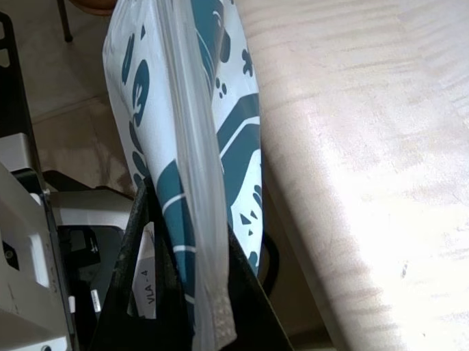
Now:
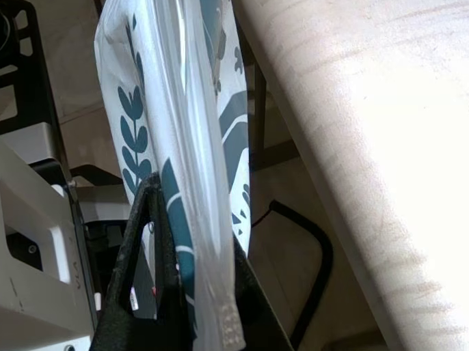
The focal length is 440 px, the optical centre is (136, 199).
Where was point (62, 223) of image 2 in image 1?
[40, 230]
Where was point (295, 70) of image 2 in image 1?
[261, 106]
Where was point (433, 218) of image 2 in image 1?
[371, 236]
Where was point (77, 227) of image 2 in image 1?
[52, 233]
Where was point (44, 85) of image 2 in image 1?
[21, 96]
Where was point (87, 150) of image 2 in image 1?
[48, 155]
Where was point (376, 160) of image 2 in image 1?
[327, 187]
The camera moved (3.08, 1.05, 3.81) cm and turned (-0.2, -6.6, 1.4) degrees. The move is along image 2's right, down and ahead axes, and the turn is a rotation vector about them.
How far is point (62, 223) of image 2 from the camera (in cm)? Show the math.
Match in image 1: (40, 230)
Lens distortion: small
With the camera's turn undone = (40, 230) rotated by (0.2, 6.6, -1.4) degrees = (93, 230)
Parallax in x = 93 - 62 = 31 px
Pixels from centre = 93 - 136 = -43 px
Depth = (focal length · move right - pixels from centre · move ahead) / parallax = (440 · 3.08 - (-43) · 3.81) / 31 = (1355.2 - (-163.83)) / 31 = 1519.03 / 31 = 49.0 cm
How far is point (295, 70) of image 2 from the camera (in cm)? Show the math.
Match in image 1: (261, 106)
Lens distortion: small
With the camera's turn undone = (261, 106) rotated by (0.2, 6.6, -1.4) degrees = (316, 97)
Parallax in y = 97 - 70 = 27 px
Pixels from centre = 97 - 199 = -102 px
Depth = (focal length · move down - pixels from centre · move ahead) / parallax = (440 · 1.05 - (-102) · 3.81) / 27 = (462 - (-388.62)) / 27 = 850.62 / 27 = 31.5 cm
